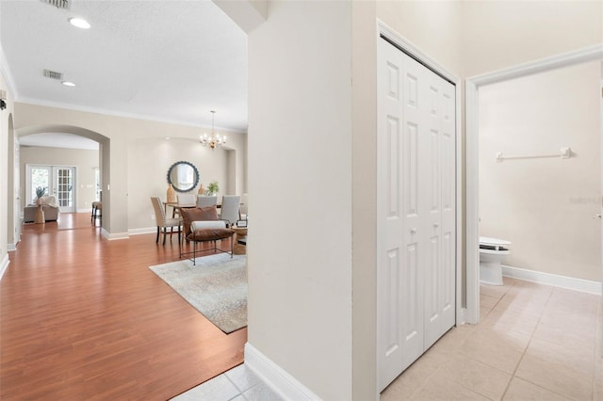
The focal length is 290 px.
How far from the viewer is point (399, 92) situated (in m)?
1.73

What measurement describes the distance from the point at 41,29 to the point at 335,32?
3.52 metres

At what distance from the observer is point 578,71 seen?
3223 millimetres

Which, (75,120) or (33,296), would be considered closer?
(33,296)

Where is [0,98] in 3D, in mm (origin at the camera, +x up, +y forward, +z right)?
(1247, 3496, -3671)

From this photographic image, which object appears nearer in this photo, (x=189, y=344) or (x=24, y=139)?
(x=189, y=344)

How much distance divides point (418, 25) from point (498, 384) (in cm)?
231

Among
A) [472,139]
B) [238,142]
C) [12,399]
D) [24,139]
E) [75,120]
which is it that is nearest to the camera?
[12,399]

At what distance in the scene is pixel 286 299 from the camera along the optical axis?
63.5 inches

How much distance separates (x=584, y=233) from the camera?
3.21 meters

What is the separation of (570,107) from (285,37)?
11.8ft

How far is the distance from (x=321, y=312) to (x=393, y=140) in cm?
104

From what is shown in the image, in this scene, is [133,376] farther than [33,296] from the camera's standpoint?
No

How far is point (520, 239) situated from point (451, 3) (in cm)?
296

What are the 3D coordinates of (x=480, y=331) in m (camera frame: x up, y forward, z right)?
(-1.07, 2.32, 1.45)

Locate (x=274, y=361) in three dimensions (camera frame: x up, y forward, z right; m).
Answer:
(-0.96, 1.69, -0.16)

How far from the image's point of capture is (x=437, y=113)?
2.12 metres

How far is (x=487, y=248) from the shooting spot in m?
3.46

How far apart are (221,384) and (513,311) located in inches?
106

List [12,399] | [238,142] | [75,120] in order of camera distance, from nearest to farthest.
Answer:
[12,399]
[75,120]
[238,142]

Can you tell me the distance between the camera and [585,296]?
3074 millimetres

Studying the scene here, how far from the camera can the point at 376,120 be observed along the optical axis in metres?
1.41

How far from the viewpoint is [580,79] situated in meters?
3.21
